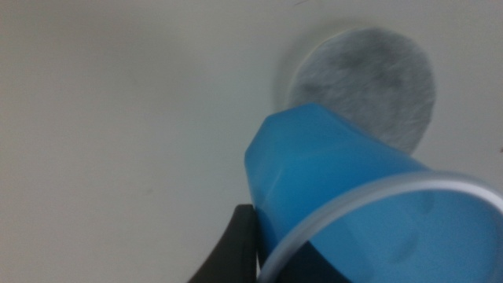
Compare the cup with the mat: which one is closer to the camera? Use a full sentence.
Depth-wise, of the cup and the mat, the nearer is the cup.
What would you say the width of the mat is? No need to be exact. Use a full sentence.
The real-world width of the mat is close to 63 millimeters.
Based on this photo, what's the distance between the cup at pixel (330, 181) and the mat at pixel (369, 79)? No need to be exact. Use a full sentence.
Measured in 3D, the distance from the cup to the mat is 93 millimeters.
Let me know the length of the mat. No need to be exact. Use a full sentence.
Tip to tip, the mat measures about 89 millimeters.
